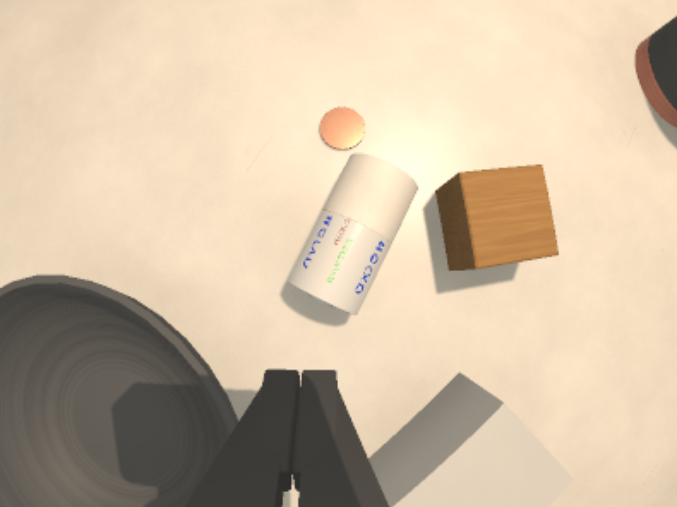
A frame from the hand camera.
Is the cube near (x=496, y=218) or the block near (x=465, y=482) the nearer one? block
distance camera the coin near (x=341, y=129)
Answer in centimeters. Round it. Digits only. 20
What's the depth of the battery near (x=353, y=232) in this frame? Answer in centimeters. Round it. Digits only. 17
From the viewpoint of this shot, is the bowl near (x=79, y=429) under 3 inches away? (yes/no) no
